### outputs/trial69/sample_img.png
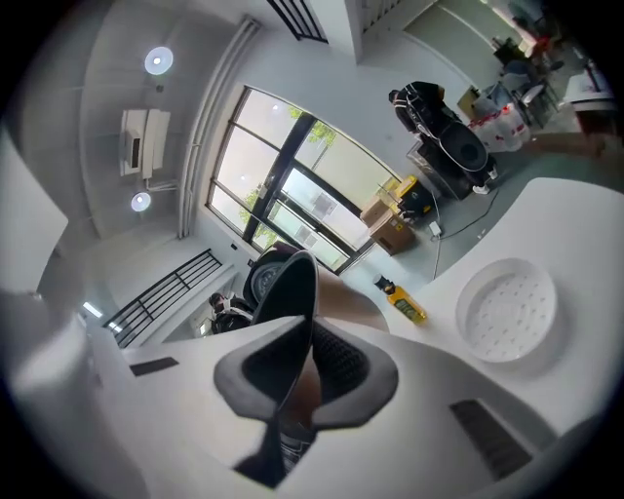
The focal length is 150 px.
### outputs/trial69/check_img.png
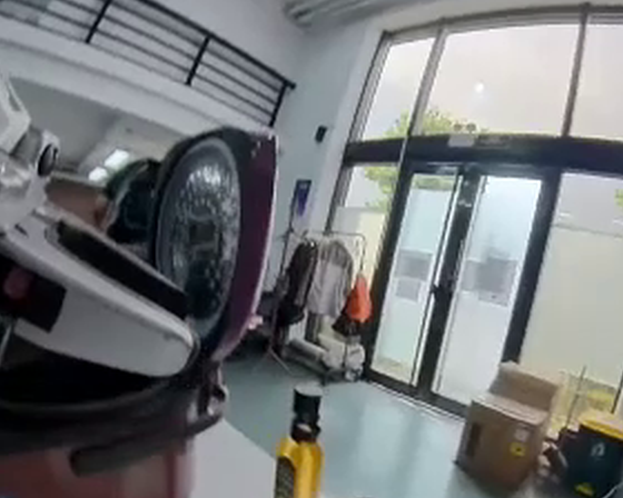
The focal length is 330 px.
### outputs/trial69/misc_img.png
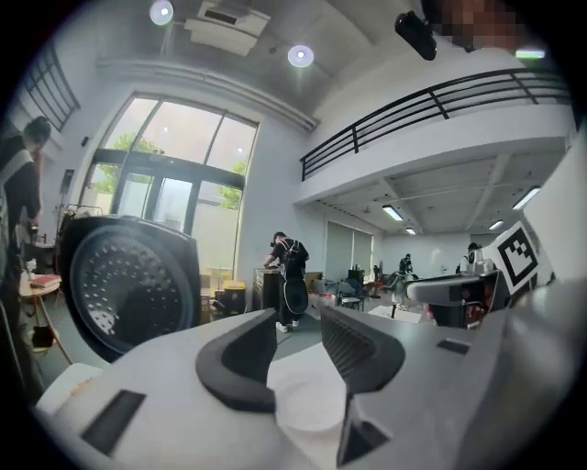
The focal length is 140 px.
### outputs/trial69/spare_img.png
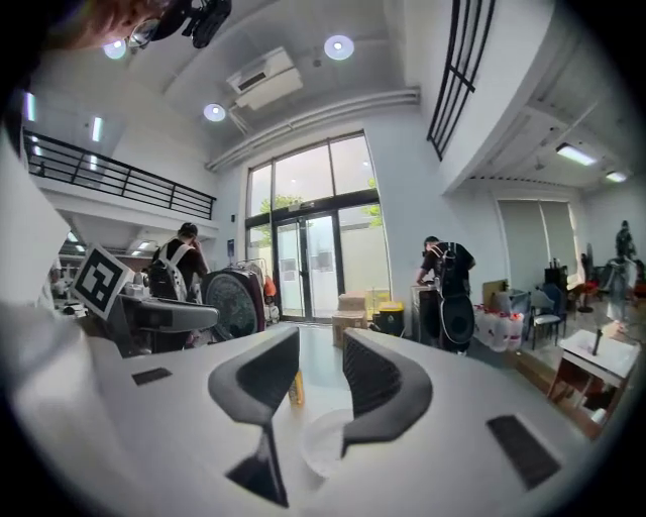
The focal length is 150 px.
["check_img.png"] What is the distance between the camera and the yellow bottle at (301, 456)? 0.34 meters
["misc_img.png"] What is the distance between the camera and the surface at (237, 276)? 2.46 meters
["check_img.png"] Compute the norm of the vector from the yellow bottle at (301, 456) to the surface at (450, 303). 2.86 meters
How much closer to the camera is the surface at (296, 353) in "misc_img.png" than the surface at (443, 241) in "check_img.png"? 2.58 meters
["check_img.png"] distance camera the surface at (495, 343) 2.49 meters
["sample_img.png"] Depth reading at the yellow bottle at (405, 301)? 0.34 meters
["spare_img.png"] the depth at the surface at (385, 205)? 2.60 meters
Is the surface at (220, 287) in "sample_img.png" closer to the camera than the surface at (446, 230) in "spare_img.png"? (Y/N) N
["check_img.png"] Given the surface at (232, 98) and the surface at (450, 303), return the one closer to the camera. the surface at (450, 303)
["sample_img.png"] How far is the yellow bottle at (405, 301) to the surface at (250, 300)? 0.43 meters
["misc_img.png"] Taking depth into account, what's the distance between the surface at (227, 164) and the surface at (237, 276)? 2.36 meters
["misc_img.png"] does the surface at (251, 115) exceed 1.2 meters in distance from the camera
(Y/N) Y
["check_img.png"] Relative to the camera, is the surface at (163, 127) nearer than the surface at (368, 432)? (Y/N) N
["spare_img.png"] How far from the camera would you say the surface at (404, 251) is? 2.43 meters
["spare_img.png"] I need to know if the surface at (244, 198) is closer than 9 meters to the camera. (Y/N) Y
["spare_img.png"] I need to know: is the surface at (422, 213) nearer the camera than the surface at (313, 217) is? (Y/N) Y
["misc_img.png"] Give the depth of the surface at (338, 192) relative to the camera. 2.92 meters
